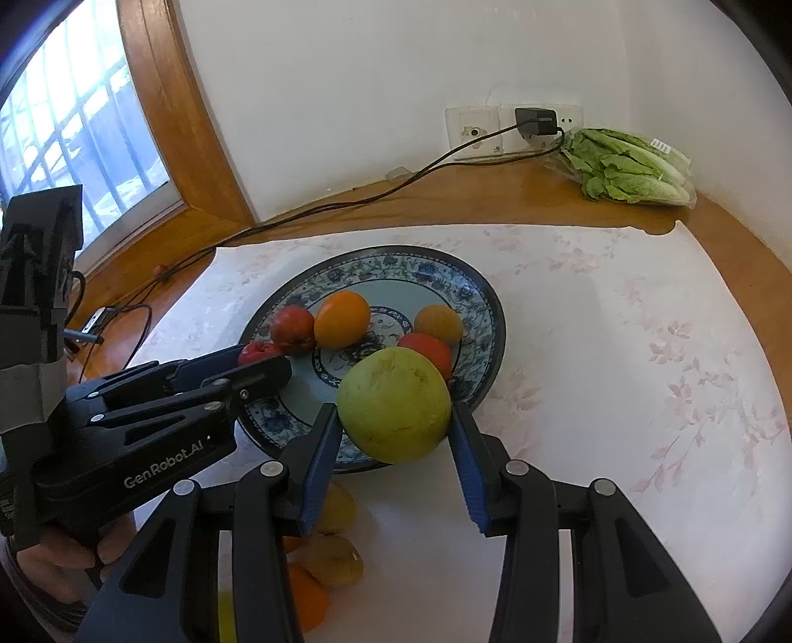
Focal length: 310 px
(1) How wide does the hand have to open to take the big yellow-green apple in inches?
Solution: 1.6 inches.
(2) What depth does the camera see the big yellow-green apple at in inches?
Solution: 3.9 inches.
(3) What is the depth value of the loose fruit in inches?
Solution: 3.8 inches.
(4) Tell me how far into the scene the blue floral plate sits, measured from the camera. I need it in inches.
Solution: 7.5 inches.
